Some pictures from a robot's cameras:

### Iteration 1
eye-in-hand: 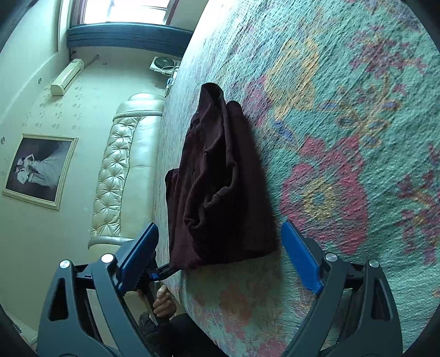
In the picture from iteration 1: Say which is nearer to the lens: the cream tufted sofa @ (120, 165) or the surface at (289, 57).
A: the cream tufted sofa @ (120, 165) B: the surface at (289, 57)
B

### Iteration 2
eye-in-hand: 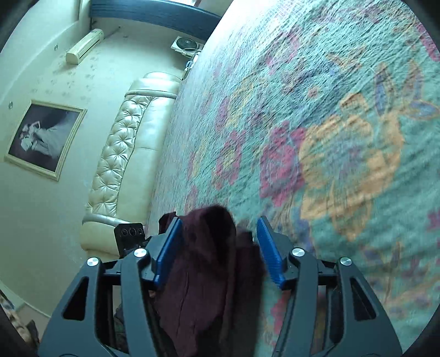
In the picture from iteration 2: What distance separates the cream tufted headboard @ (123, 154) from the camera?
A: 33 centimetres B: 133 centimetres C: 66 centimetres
B
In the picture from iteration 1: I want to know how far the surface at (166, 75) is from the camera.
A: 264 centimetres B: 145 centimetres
A
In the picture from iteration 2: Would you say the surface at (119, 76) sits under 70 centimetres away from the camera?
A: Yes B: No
B
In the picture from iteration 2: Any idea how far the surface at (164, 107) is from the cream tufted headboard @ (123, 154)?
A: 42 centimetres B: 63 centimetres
B
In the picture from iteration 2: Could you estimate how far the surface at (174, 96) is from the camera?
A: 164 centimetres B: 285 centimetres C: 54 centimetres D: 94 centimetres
A
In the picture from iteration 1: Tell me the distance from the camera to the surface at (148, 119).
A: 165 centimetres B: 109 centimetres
A
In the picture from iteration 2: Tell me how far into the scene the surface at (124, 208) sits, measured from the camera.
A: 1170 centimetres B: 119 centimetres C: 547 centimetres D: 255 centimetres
B
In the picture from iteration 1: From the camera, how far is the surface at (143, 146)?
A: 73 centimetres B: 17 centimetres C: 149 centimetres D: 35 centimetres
C
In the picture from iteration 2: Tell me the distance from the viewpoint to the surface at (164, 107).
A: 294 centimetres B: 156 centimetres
B
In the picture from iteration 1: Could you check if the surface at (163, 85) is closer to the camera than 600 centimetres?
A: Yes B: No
A
